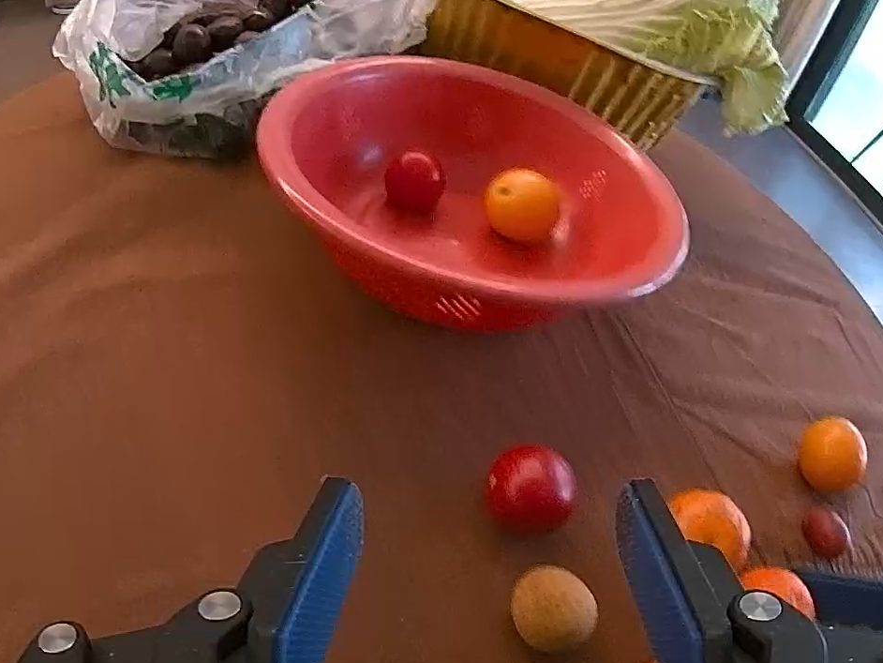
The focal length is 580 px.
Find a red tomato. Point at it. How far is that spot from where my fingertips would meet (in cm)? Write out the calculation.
Where the fingertips would meet: at (486, 496), depth ~ 13.1 cm
Red tomato: at (531, 489), depth ~ 17.9 cm
Forward = object depth - fingertip depth = 17.9 - 13.1 = 4.8 cm
Right of the fingertips ~ 1.4 cm
Down from the fingertips ~ 1.0 cm
Total distance = sqrt(forward**2 + right**2 + down**2) = sqrt(4.8**2 + 1.4**2 + 1.0**2) = 5.1 cm
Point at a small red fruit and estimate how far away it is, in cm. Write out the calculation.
Location: (414, 179)
Opposite edges: (384, 171), (442, 194)
Size in the image = sqrt((442 - 384)**2 + (194 - 171)**2) = 62 px
Real size ~ 3.2 cm
Depth = focal length * real size / size in the image = 580 * 3.2 / 62 = 29.9 cm
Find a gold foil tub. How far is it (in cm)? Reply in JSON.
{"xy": [553, 46], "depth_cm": 30.5}
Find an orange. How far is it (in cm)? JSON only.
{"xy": [522, 203], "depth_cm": 27.2}
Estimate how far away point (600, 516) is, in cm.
20.5
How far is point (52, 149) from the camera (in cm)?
24.9
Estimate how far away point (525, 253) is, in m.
0.291
